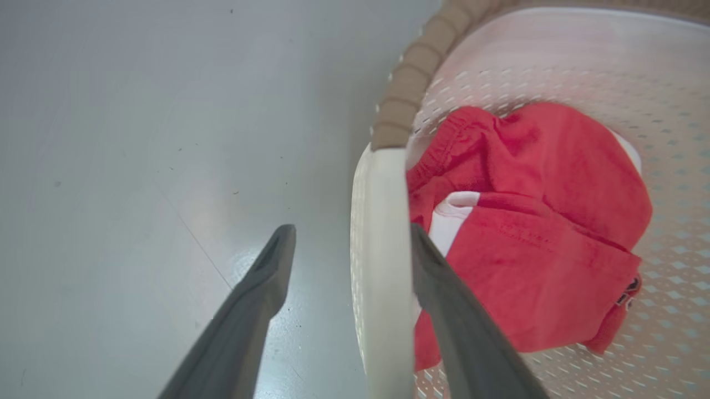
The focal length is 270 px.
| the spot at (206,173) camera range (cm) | 20.8 |
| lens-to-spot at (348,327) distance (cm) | 23.0 |
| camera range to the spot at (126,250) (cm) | 20.4 |
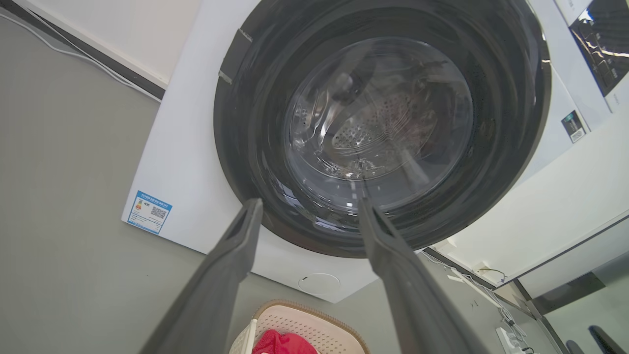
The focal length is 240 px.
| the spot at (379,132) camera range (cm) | 41.6 |
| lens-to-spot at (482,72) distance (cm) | 30.4 |
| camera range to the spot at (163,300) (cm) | 45.9 |
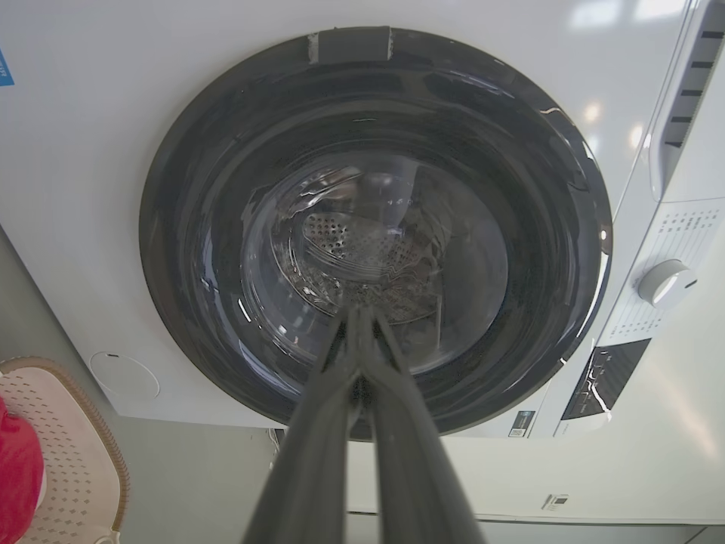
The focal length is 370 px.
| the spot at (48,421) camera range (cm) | 39.5 |
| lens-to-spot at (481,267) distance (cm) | 40.1 |
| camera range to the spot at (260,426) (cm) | 59.3 |
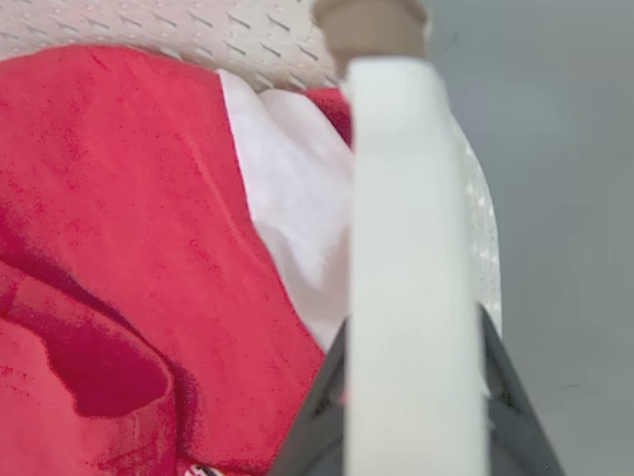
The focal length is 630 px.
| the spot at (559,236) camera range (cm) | 34.3 |
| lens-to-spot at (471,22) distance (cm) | 33.8 |
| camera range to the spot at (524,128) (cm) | 34.8 |
